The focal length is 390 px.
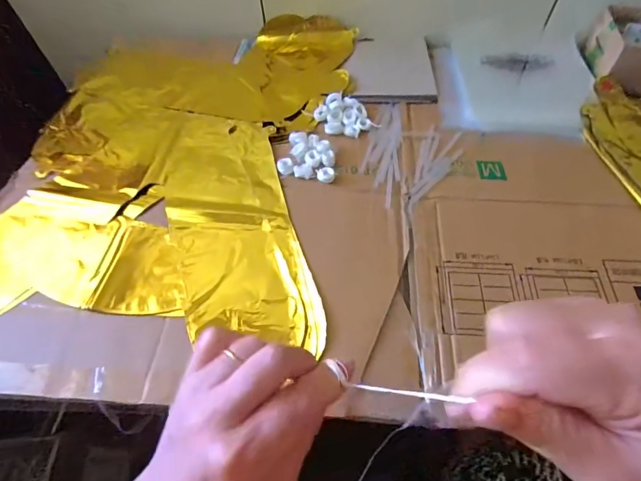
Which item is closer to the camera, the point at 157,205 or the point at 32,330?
the point at 32,330

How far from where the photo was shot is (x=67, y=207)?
461 millimetres

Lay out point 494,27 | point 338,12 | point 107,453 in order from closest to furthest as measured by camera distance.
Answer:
1. point 107,453
2. point 494,27
3. point 338,12

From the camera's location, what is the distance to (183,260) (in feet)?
1.378

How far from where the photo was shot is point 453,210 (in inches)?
17.44

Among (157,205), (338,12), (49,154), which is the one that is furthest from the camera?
(338,12)

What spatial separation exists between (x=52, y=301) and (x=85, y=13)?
458 mm

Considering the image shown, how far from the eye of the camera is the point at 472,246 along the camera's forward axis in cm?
41.6

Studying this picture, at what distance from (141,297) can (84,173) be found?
0.676 ft

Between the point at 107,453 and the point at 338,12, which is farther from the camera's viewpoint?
the point at 338,12

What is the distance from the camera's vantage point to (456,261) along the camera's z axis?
0.408 metres

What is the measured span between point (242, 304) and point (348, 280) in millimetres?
111

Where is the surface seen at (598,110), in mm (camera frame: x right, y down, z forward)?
(389, -181, 520)

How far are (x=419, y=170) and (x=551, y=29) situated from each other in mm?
410

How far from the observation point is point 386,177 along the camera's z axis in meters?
0.473

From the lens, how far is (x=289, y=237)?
42.6cm

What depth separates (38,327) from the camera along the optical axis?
385 millimetres

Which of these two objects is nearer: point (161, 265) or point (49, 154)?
point (161, 265)

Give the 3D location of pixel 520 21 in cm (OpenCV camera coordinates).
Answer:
(32.6, -35.6, 61.2)

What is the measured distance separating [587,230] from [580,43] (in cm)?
42.1

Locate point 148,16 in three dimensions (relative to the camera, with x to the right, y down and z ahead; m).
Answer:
(-0.282, -0.369, 0.649)

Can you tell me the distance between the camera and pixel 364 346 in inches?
14.23

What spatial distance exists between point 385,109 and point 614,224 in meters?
0.320
